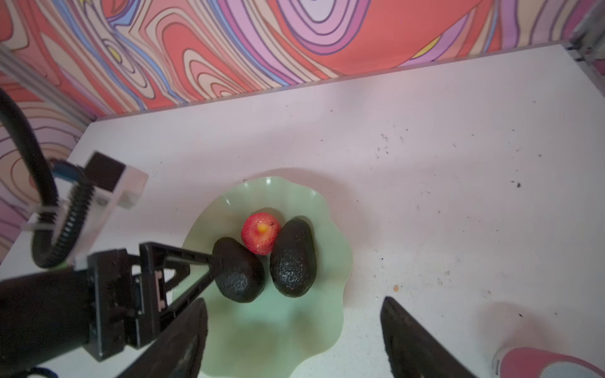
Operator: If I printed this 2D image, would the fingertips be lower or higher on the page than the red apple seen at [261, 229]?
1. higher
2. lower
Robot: 2
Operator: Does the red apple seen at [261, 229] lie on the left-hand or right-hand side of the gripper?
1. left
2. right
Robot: 1
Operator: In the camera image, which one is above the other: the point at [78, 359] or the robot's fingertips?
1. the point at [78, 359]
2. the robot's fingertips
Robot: 2
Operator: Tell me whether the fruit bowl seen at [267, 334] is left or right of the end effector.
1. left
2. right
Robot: 1
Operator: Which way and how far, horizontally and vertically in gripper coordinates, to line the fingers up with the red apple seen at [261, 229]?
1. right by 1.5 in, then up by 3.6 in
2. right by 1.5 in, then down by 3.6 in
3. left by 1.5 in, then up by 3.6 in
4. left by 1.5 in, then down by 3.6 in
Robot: 4
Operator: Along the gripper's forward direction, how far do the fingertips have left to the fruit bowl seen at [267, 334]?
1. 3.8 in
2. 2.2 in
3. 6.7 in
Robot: 1
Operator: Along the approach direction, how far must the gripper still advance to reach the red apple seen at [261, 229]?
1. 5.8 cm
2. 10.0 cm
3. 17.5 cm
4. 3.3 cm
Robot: 3
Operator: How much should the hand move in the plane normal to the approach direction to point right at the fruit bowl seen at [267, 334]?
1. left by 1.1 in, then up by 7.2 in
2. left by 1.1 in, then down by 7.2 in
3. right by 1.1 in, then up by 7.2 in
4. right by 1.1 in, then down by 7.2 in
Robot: 2
